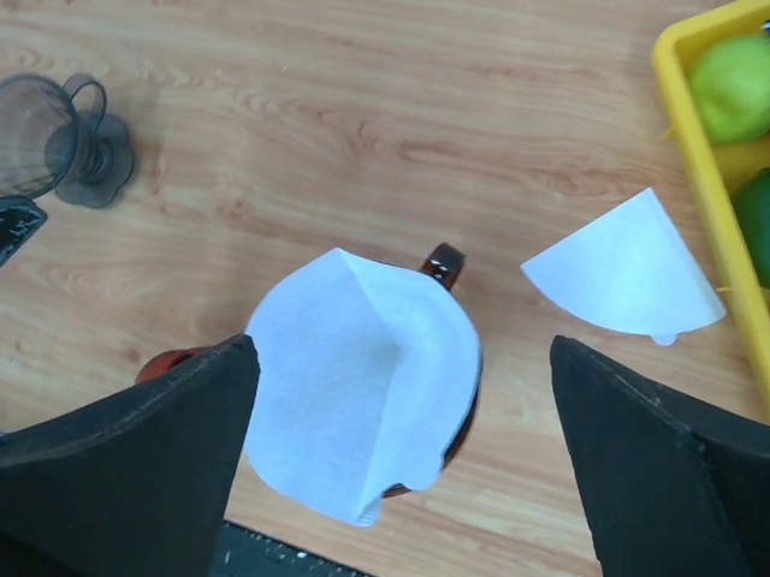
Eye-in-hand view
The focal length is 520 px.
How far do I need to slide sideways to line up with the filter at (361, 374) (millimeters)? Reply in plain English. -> Lining my fingers up with the filter at (361, 374) takes a sideways move of 13 mm to the left.
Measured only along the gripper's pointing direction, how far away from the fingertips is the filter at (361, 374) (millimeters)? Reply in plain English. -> The forward distance from the fingertips along the tool axis to the filter at (361, 374) is 23 mm.
